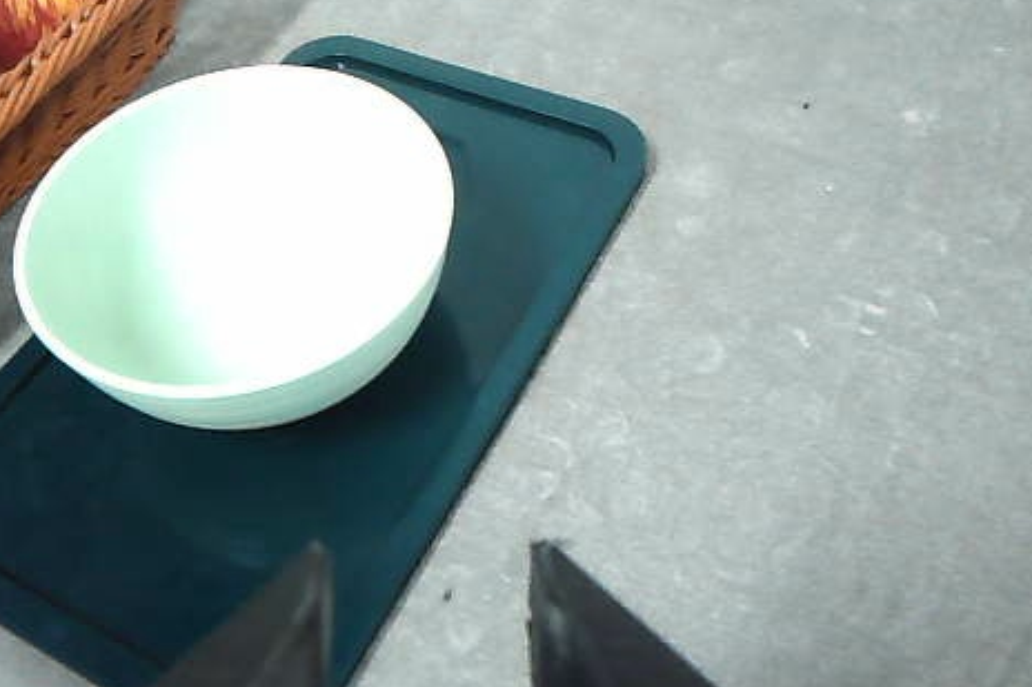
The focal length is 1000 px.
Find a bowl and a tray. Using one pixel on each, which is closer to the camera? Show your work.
Bowl: pixel (232, 250), depth ≈ 35.8 cm
Tray: pixel (98, 528), depth ≈ 31.5 cm
Compare the depths: 31.5 < 35.8
Answer: tray
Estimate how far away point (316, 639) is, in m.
0.106
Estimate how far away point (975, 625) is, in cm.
27.6
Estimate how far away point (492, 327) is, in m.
0.344
